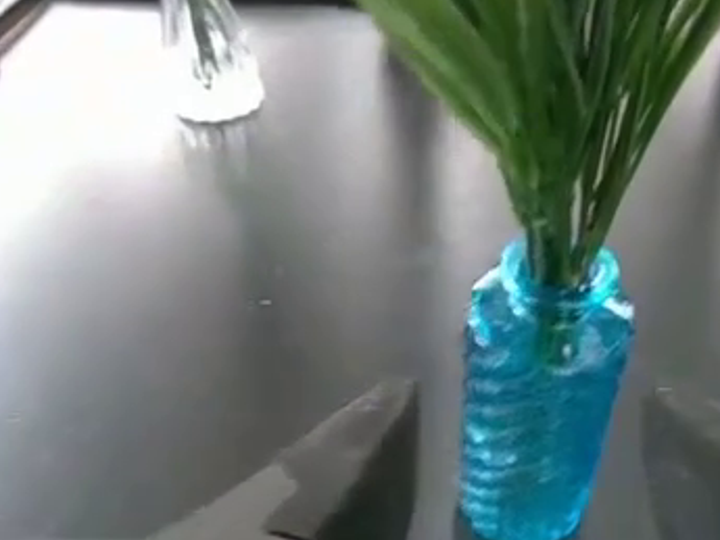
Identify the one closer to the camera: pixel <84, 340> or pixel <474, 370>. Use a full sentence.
In this photo, of pixel <84, 340> and pixel <474, 370>, the one closer to the camera is pixel <474, 370>.
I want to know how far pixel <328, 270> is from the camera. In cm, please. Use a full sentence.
Pixel <328, 270> has a depth from the camera of 40.3 centimeters.
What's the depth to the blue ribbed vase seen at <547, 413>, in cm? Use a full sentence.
The camera is separated from the blue ribbed vase seen at <547, 413> by 20.3 centimeters.
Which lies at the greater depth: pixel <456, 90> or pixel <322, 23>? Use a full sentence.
Between pixel <456, 90> and pixel <322, 23>, the more distant from the lens is pixel <322, 23>.
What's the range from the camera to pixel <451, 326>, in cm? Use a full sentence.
Relative to the camera, pixel <451, 326> sits at a depth of 36.2 centimeters.
